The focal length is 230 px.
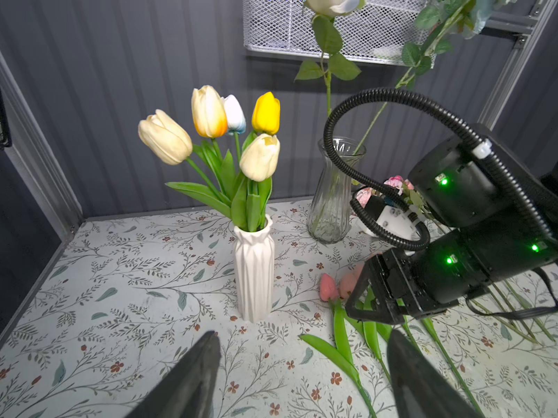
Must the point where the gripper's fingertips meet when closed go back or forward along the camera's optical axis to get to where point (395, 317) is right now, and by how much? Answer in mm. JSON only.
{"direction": "forward", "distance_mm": 130}

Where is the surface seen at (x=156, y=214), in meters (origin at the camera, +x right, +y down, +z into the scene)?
(-0.301, 0.014, 0.617)

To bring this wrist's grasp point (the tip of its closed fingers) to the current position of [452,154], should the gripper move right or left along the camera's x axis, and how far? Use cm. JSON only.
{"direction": "right", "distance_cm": 12.4}

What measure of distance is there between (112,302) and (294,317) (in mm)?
311

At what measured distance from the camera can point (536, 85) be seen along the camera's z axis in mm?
584

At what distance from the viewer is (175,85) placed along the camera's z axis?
1.663 feet

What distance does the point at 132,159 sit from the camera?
571 millimetres

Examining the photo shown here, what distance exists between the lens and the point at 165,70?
1.611 feet

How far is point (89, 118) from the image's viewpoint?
0.510 meters

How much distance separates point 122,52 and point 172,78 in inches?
3.29

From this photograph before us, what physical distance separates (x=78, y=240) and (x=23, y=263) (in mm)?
83

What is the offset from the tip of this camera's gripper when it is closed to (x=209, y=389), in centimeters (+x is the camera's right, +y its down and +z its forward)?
(-3.5, 1.2, -0.6)

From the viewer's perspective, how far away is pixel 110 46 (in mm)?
455

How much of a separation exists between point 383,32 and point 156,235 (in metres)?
0.624

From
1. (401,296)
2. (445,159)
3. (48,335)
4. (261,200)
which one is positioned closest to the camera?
(445,159)

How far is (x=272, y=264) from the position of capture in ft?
1.140

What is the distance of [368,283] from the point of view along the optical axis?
0.853 feet

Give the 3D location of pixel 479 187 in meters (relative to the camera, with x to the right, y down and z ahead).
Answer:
(0.154, -0.015, 0.166)

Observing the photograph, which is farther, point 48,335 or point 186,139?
point 48,335

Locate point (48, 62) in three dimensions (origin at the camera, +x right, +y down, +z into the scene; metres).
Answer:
(-0.401, -0.241, 0.452)

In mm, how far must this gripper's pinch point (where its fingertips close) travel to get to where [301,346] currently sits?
317

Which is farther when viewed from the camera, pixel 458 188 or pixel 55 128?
pixel 55 128

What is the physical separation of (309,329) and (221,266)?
0.691ft

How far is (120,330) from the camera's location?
39.1 cm

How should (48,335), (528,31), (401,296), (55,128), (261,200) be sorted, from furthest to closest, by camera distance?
(528,31), (55,128), (48,335), (261,200), (401,296)

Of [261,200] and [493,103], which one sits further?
[493,103]

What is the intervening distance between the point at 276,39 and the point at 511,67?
2.356 ft
